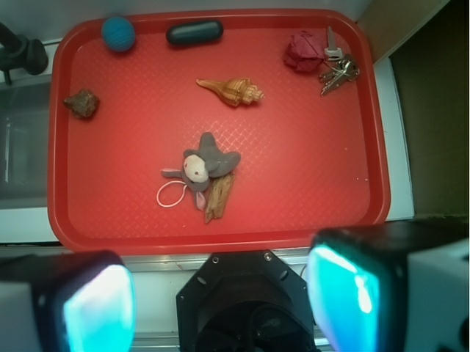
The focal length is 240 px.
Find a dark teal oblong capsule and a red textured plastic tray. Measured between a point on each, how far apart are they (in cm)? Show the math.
Dark teal oblong capsule: at (194, 33), depth ≈ 31.7 cm
Red textured plastic tray: at (294, 220), depth ≈ 31.2 cm
Difference across the image ≈ 28.1 cm
Depth difference = 31.7 - 31.2 = 0.5 cm
Total distance = √(difference across the image² + depth difference²) = √(28.1² + 0.5²) = 28.1 cm
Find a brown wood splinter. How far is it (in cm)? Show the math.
Pixel: (218, 197)
Edges: (209, 221), (224, 176)
Apparent span = √((224 - 209)² + (221 - 176)²) = 47 px
Real span ≈ 6.0 cm
Distance = focal length · real span / apparent span = 240 · 6.0 / 47 = 30.6 cm
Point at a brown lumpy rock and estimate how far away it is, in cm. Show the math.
Pixel: (81, 103)
Edges: (74, 94), (93, 114)
Apparent span = √((93 - 74)² + (114 - 94)²) = 28 px
Real span ≈ 3.7 cm
Distance = focal length · real span / apparent span = 240 · 3.7 / 28 = 31.7 cm
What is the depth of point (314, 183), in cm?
31.7
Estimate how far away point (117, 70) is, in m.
0.327
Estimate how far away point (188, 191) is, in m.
0.312
